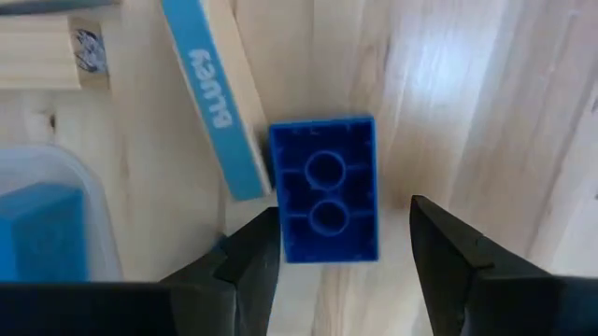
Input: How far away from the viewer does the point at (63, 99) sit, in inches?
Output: 5.0in
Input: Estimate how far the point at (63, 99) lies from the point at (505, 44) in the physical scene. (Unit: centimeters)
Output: 17.1cm
